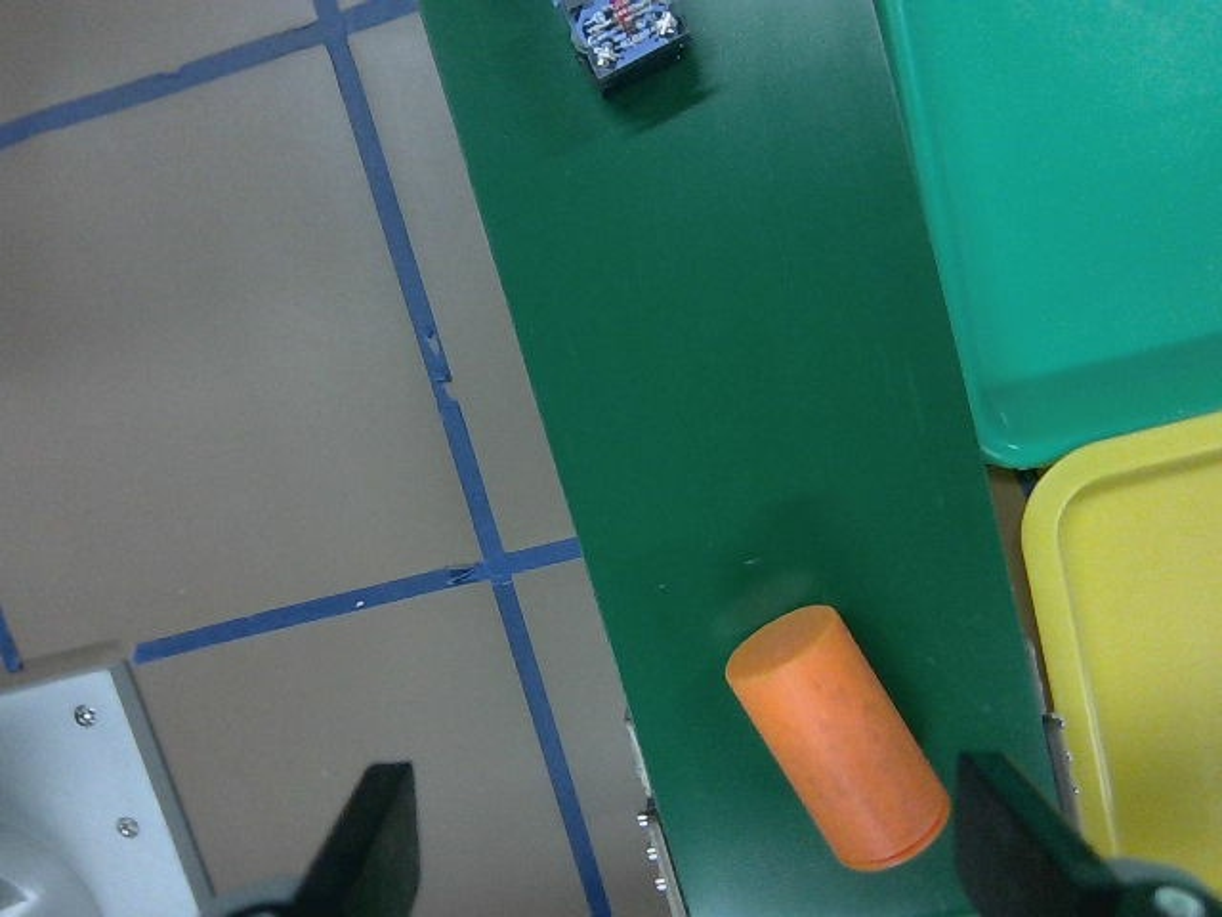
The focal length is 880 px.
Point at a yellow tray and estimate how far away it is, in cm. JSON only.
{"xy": [1121, 524], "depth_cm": 38.5}
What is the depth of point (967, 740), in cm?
33.5
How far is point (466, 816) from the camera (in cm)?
42.9
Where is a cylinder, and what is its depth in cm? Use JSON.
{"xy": [808, 688], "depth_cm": 29.7}
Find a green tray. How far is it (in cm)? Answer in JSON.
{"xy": [1062, 119], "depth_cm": 36.0}
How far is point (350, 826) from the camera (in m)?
0.12
